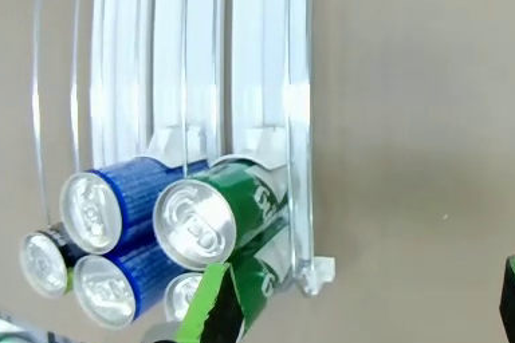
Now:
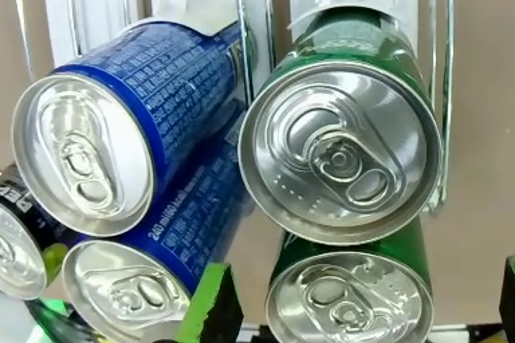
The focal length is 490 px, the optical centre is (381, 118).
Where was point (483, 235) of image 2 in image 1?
[367, 322]
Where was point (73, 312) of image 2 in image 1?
out of view
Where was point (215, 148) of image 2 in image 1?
hidden
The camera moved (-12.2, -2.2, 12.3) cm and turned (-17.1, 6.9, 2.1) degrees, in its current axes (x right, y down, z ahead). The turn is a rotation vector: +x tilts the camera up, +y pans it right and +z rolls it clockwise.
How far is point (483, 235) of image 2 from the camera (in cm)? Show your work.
Match in image 1: (367, 322)
Lens distortion: too large to triangulate
Depth by eye ≈ 30.0 cm
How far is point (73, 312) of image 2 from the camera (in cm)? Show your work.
Match in image 1: out of view, so can't triangulate
Depth by eye ≈ 49.6 cm
